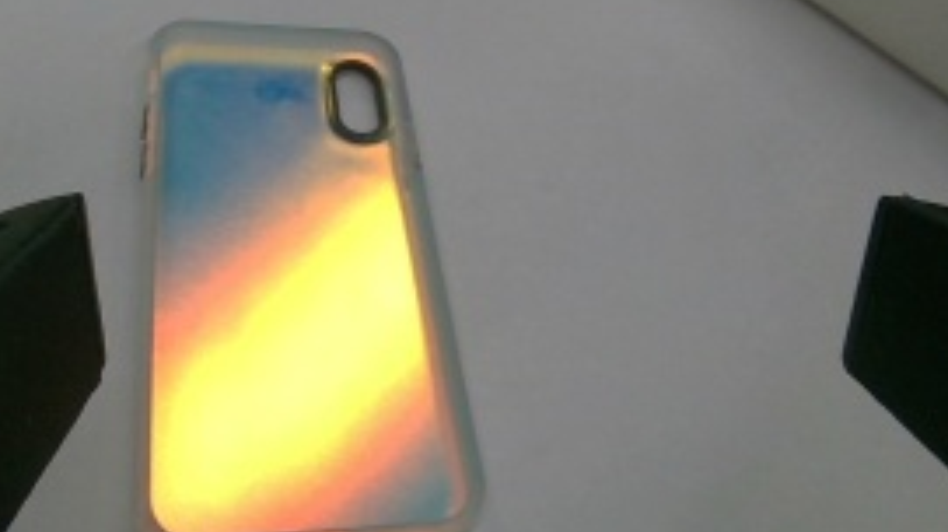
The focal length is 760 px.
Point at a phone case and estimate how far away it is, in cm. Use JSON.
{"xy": [306, 425], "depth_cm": 17.2}
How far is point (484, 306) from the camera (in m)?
0.201
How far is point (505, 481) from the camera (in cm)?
17.6
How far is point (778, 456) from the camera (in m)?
0.197
